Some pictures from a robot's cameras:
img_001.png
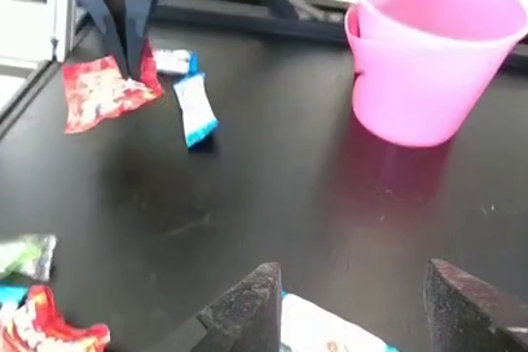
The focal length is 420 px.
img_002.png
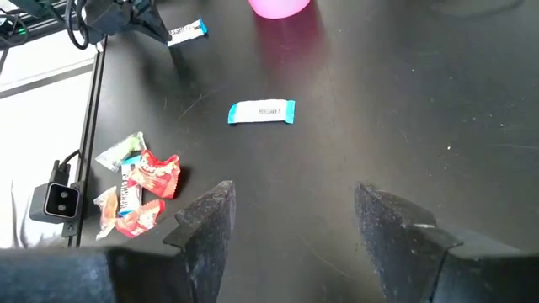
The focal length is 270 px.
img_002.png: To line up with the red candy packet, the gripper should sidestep left.
